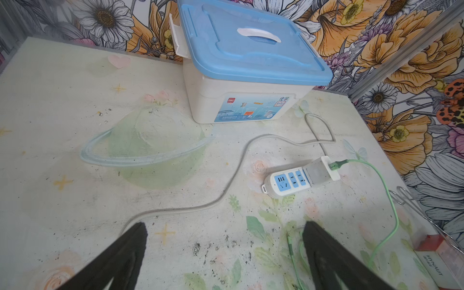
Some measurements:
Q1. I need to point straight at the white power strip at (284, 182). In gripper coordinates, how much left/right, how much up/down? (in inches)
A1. You'd move 5 in right and 6 in down.

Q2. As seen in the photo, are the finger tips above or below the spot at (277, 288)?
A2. The finger tips appear above the spot at (277, 288) in the photo.

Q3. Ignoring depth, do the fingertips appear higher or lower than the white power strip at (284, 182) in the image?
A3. The fingertips are lower in the image.

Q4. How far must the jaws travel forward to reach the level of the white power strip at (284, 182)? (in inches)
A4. 9 in along the approach axis.

